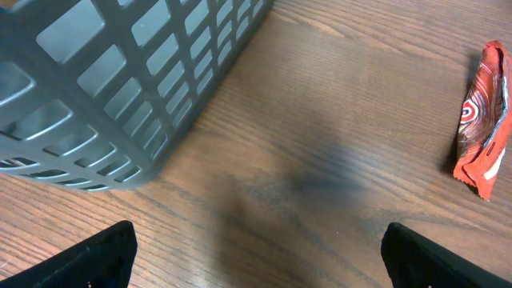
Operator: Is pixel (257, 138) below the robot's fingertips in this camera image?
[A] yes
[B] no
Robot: B
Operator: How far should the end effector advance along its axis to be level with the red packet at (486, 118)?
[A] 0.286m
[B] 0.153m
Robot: B
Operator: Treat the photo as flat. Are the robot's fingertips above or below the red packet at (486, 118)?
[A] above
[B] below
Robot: B
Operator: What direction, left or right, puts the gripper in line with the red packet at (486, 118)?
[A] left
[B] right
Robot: B
